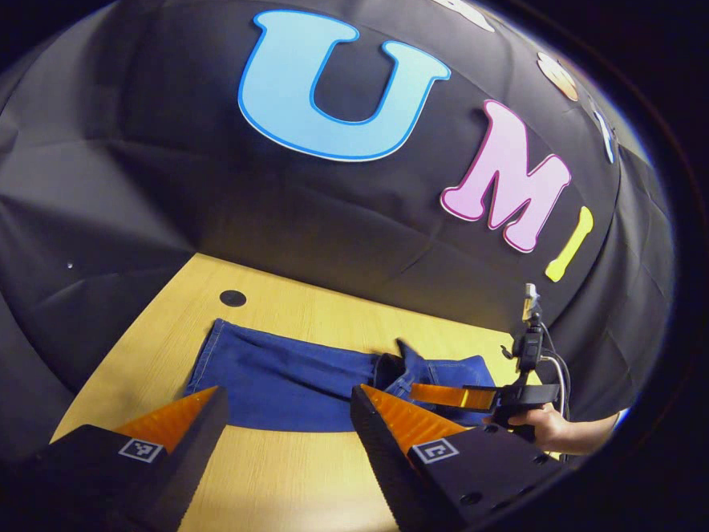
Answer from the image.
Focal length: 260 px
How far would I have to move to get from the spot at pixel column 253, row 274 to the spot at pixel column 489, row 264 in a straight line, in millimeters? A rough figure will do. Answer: 611
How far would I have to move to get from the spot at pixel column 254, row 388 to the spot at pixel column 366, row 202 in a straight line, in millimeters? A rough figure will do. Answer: 408
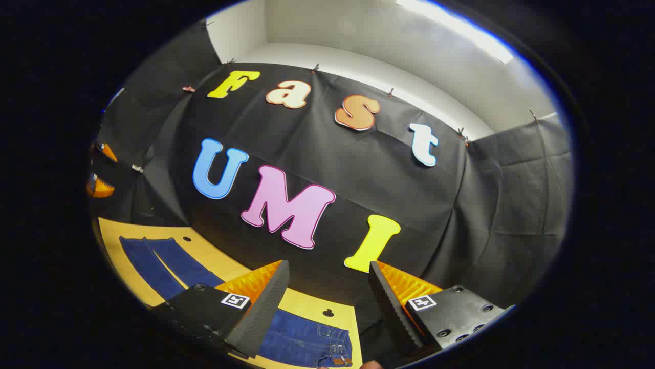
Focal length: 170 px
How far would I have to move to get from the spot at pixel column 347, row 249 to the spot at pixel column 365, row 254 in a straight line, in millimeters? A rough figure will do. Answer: 82
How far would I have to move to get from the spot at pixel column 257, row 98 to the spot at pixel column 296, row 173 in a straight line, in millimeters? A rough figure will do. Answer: 575
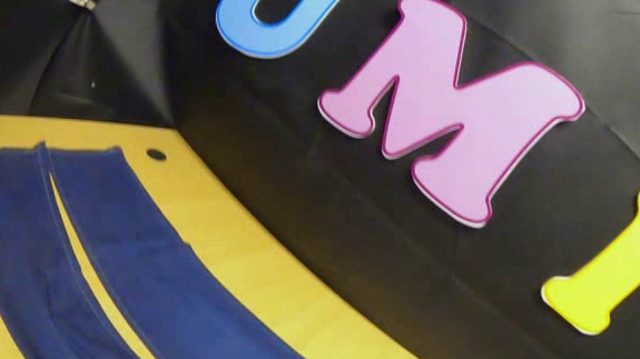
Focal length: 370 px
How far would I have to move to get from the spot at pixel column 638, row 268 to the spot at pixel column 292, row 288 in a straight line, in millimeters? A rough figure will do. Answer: 600
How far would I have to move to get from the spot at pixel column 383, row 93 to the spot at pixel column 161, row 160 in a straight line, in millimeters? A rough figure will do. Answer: 482
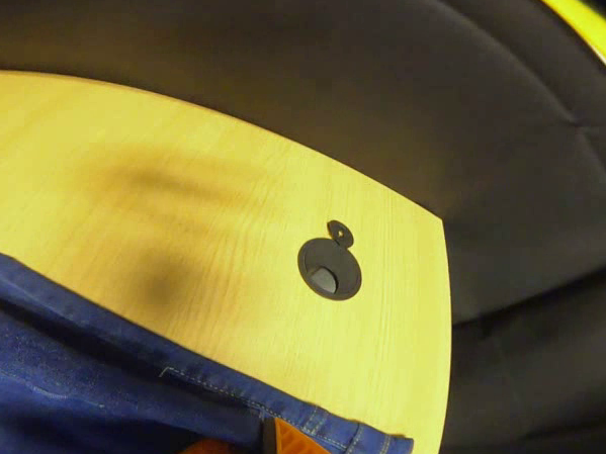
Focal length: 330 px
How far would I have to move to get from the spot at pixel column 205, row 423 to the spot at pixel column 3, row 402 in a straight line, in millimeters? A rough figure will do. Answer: 109
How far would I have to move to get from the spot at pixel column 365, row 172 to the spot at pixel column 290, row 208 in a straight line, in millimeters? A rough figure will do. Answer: 125
